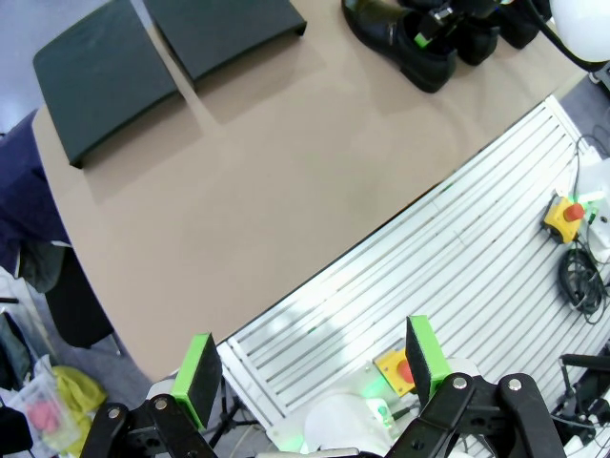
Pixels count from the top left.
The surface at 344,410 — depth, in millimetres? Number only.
533

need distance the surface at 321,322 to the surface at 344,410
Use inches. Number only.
6.7

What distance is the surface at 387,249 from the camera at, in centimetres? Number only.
65.3

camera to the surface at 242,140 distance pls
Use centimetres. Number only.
53.2

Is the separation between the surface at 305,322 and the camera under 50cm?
Nope

